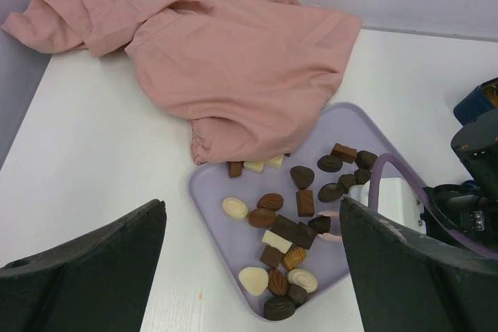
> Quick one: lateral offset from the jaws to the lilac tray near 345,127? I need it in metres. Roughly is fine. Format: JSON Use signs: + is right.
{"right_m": 0.15}
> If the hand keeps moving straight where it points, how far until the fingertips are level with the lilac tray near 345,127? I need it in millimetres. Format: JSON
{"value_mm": 270}
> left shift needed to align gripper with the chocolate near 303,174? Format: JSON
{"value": false}
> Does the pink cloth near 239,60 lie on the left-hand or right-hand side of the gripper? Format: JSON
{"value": "left"}
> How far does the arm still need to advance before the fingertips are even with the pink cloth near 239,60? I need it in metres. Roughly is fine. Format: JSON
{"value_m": 0.34}
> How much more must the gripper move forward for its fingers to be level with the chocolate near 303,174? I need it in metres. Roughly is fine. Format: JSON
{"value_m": 0.17}
